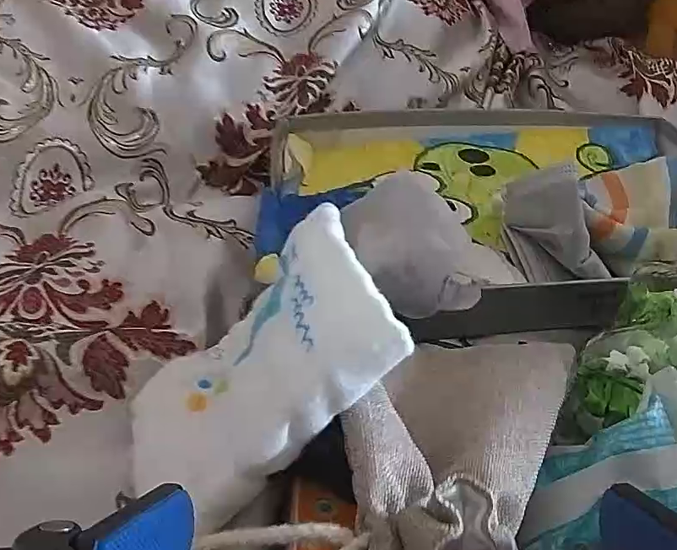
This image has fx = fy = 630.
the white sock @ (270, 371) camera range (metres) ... 0.19
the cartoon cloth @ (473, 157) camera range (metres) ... 0.51
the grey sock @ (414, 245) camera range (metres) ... 0.30
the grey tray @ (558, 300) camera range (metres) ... 0.32
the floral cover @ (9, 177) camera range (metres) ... 0.43
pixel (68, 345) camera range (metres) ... 0.27
